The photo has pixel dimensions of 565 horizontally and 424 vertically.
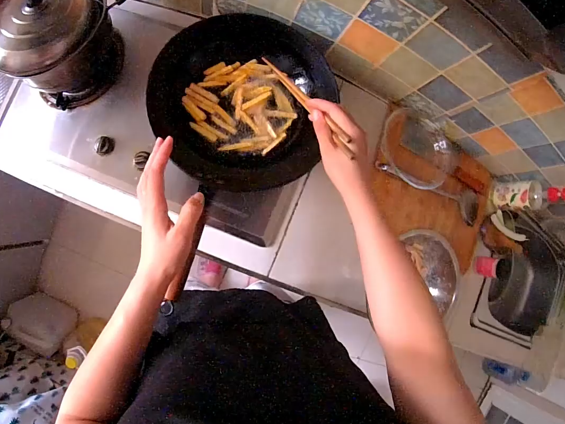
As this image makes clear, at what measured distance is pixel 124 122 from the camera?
0.606m

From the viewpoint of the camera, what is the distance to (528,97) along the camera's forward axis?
47.8cm

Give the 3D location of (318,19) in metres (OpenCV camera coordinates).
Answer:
(0.078, -0.362, 0.537)

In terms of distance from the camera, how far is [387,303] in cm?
38.2

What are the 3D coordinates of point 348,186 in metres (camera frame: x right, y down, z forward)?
(0.086, -0.033, 0.419)

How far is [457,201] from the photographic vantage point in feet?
2.484

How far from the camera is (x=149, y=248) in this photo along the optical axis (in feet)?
1.113

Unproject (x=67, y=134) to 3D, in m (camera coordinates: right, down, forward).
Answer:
(-0.457, -0.175, 0.582)

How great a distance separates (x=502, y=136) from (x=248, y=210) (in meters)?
0.651

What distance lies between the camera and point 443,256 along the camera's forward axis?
0.687 metres

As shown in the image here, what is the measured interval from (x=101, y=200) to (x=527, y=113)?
0.923m

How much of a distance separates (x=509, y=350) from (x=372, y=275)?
8.129 feet

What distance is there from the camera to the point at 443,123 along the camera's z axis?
28.48 inches

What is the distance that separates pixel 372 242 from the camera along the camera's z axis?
0.404m

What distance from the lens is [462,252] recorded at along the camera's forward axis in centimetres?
80.6
